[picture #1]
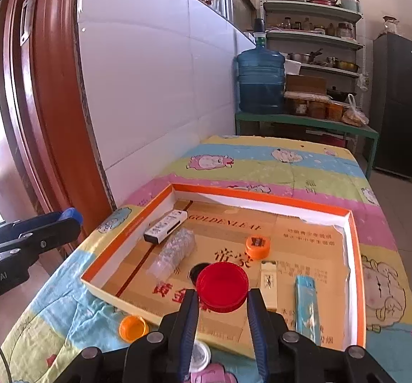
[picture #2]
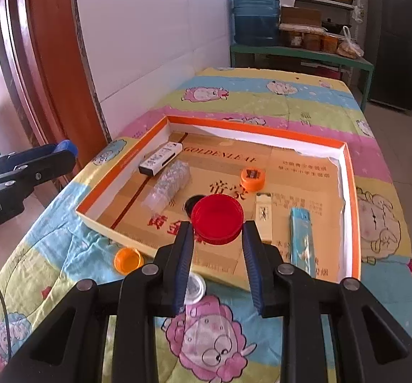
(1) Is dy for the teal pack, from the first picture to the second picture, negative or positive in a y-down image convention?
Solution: negative
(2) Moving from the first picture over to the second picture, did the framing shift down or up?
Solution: down
